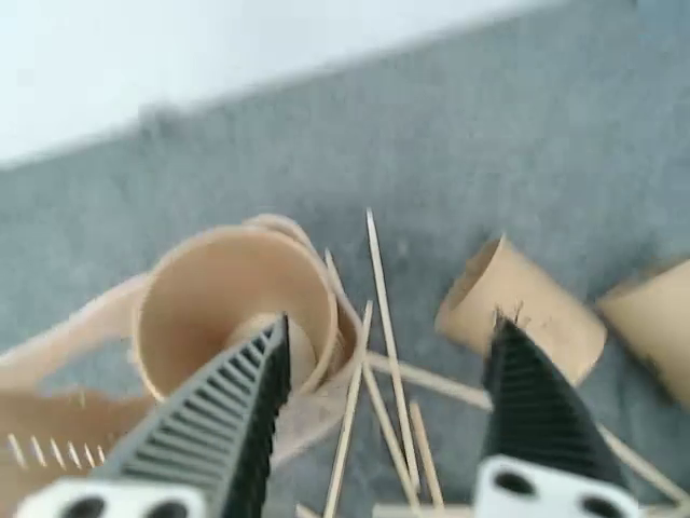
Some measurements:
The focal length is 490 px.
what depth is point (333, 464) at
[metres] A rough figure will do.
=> ~0.31m
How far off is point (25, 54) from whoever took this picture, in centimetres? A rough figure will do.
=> ~35cm
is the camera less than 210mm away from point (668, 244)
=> no
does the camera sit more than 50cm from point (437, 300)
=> no
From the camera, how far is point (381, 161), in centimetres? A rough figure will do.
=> ~41cm
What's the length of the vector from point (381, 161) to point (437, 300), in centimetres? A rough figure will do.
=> ~13cm
